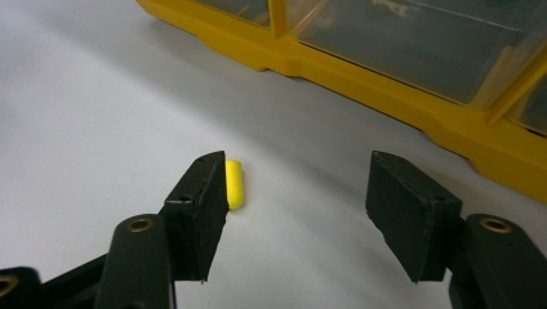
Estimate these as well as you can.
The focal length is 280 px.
the surface at (404, 169) z-depth:
8.4 cm
the surface at (422, 26) distance to camera:
11.6 cm
the surface at (16, 296) or the surface at (328, 92) in front:
the surface at (16, 296)
nearest to cam (the surface at (382, 251)|the surface at (263, 19)):
the surface at (382, 251)
est. distance the surface at (212, 143) to the surface at (382, 251):
10.7 cm
the surface at (212, 143) camera distance:
16.6 cm
estimated 3D distance, the surface at (16, 296) to the surface at (328, 92):
16.4 cm
d(the surface at (422, 26), the surface at (404, 169)):
7.0 cm
